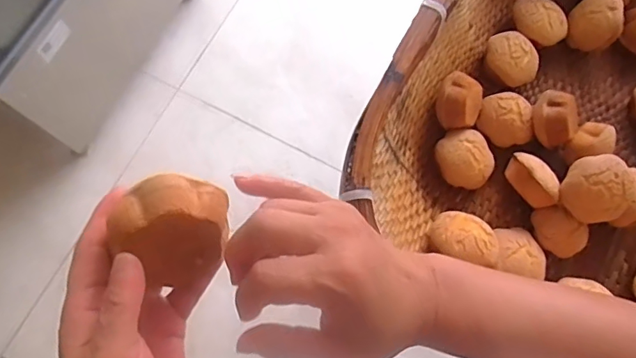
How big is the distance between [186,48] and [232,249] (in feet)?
3.98

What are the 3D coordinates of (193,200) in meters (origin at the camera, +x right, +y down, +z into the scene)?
(-0.070, 0.012, 0.290)

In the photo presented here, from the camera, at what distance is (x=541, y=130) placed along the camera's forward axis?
591mm

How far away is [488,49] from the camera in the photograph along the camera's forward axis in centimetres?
62.3

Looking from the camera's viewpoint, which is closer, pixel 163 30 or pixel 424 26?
pixel 424 26

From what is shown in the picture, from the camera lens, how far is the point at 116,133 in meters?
1.34

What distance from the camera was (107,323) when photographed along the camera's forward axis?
0.862 feet

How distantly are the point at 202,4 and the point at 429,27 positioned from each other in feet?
3.48

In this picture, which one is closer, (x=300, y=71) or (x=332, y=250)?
(x=332, y=250)

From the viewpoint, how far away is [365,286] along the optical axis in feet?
0.83

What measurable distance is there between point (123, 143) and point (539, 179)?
1080mm

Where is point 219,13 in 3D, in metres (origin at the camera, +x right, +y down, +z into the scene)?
(-0.271, -0.457, 1.396)

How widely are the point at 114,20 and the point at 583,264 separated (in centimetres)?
111.2

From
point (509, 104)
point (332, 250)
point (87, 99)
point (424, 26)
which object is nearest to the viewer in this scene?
point (332, 250)

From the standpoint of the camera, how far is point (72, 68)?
115.9 centimetres

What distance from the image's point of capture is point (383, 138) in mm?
562

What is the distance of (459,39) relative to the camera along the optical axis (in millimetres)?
615

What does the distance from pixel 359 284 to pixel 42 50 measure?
0.96m

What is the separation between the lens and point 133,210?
0.28 metres

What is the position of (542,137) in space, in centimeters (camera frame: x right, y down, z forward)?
(26.9, -5.0, 59.3)

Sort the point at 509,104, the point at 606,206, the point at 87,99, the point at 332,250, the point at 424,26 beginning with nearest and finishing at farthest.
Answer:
1. the point at 332,250
2. the point at 424,26
3. the point at 606,206
4. the point at 509,104
5. the point at 87,99

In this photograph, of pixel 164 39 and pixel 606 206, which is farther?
pixel 164 39

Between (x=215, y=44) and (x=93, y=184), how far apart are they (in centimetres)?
48.2
